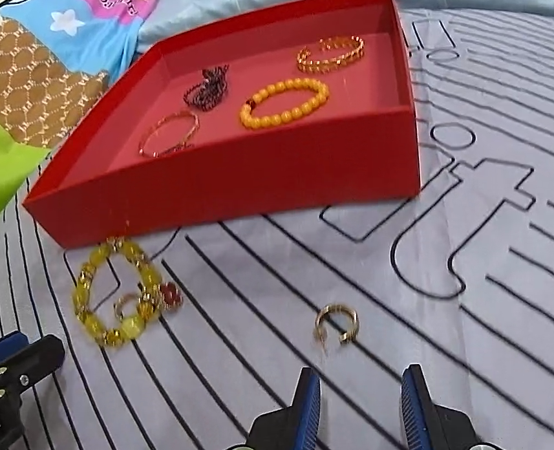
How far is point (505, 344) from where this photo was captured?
0.406ft

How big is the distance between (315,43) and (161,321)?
29.3 cm

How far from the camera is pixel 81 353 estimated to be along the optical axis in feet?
0.636

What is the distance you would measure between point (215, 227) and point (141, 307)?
0.191ft

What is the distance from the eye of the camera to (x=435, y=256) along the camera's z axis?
161 mm

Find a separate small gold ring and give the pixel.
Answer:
[334,322]

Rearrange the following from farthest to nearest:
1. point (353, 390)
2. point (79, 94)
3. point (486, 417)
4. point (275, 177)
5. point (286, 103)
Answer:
1. point (79, 94)
2. point (286, 103)
3. point (275, 177)
4. point (353, 390)
5. point (486, 417)

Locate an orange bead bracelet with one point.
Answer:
[284,103]

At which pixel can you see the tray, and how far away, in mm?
(242,189), 195 mm

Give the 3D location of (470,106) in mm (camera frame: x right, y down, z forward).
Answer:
(119, -80, 227)

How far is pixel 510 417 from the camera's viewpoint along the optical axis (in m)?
0.106

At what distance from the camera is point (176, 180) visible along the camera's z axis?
0.641 ft

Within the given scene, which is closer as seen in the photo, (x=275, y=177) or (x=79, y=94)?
(x=275, y=177)

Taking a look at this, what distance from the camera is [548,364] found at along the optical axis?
0.112 m

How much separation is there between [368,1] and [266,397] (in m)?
0.335

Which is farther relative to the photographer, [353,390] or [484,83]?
[484,83]

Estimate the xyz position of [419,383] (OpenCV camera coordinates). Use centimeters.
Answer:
(3.8, 4.3, 9.8)

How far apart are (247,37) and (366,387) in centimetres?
34.6

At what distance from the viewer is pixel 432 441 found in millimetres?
73

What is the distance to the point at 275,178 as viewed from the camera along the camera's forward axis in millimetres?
187
